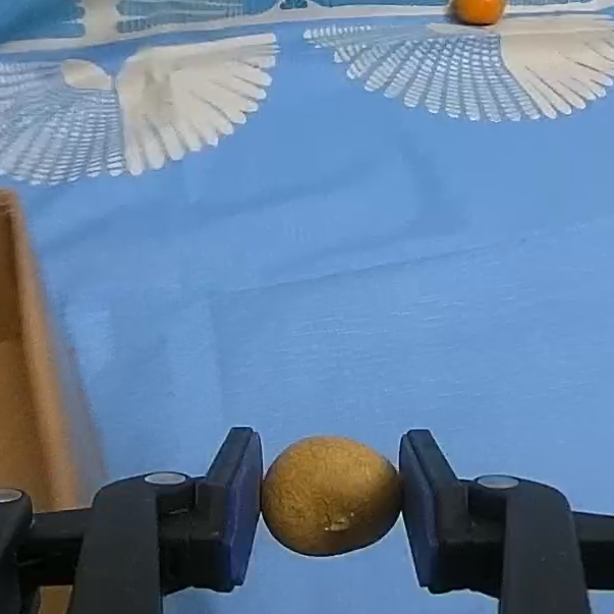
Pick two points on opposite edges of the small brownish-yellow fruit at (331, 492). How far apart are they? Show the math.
Physical size ~ 2.3 cm
Edges: (331, 436), (331, 556)
Apparent size = 556 - 436 = 120 px
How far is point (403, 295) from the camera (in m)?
0.421
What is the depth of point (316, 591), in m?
0.315
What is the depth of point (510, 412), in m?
0.375
